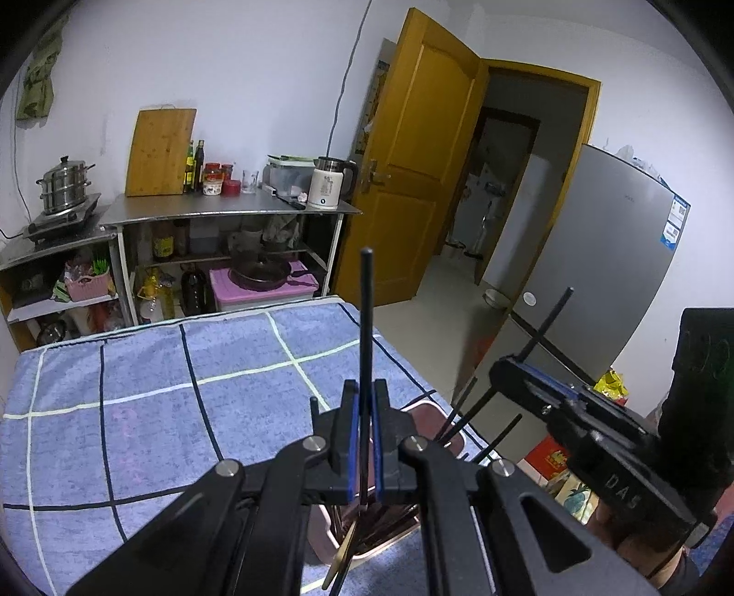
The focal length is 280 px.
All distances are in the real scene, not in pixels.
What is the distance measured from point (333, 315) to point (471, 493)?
524 mm

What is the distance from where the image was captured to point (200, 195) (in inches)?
43.16

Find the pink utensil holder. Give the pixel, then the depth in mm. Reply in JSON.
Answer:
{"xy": [431, 410], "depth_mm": 266}

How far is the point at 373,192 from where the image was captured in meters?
1.41

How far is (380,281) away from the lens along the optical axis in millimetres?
1890

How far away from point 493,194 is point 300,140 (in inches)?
124.03

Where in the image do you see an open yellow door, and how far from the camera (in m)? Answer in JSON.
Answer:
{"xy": [413, 160], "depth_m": 1.430}

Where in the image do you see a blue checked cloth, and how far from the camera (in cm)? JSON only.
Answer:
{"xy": [152, 404], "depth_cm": 29.9}

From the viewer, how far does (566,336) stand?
86.7 centimetres

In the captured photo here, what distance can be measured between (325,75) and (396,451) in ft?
5.79

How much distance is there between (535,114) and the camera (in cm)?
189.8

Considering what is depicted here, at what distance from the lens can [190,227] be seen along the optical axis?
1.16m

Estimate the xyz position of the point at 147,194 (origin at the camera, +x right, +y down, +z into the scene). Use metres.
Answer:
(-1.028, -0.578, 0.965)

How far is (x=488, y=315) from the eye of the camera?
7.974 ft

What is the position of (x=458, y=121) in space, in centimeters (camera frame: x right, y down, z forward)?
(60.2, -122.5, 140.4)

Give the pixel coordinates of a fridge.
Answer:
[610,274]

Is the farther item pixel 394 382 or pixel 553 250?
pixel 553 250

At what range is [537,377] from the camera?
12.5cm

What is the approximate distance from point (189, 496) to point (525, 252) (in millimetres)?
3012

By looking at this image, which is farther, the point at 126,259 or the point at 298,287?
the point at 298,287

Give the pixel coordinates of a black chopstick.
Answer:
(365, 321)

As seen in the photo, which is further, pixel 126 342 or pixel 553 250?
pixel 553 250
